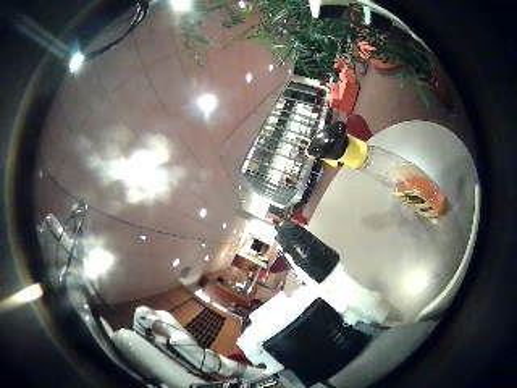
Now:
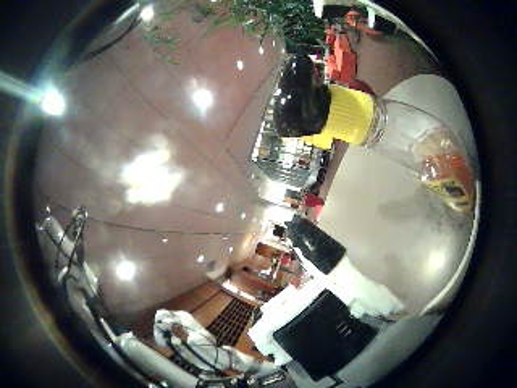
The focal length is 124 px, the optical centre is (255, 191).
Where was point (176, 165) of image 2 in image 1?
[170, 164]
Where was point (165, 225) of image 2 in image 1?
[149, 222]
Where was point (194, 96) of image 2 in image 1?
[201, 99]
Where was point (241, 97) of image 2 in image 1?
[243, 110]
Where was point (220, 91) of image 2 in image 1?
[225, 99]
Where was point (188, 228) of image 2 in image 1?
[168, 229]
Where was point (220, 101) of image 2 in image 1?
[223, 109]
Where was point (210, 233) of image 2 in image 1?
[190, 238]
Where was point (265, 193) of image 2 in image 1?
[249, 206]
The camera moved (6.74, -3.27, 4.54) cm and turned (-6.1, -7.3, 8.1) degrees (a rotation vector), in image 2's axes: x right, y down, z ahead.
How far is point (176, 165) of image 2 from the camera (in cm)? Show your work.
Match in image 1: (170, 164)
Lens distortion: too large to triangulate
Estimated depth: about 202.9 cm
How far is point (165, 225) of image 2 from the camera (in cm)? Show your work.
Match in image 1: (149, 222)
Lens distortion: too large to triangulate
Estimated depth: about 209.7 cm
